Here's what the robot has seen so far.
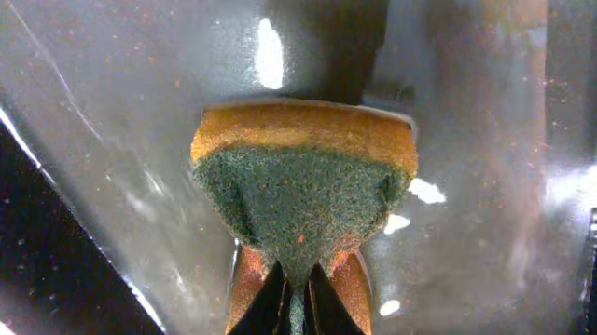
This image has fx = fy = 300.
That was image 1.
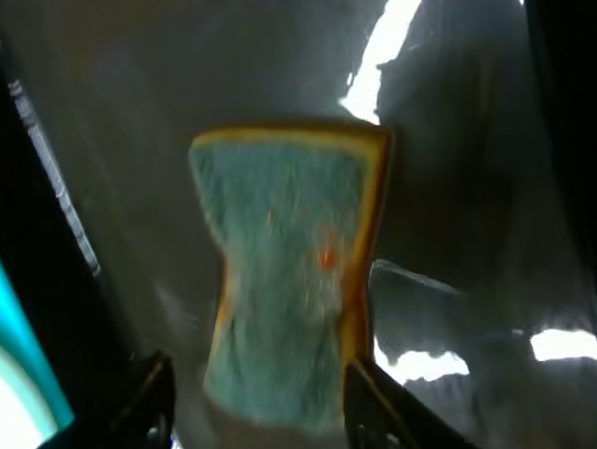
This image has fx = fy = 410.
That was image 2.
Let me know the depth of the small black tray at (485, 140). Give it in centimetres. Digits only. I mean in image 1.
8.8
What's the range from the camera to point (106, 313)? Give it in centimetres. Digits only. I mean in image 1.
11.9
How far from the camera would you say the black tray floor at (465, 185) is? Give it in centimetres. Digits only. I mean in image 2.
12.5
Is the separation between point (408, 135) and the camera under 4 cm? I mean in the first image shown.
No.
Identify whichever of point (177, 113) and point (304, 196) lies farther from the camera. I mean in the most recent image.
point (177, 113)
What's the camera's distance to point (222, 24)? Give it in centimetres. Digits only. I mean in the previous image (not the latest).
8.0
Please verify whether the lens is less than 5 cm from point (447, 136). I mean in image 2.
No.
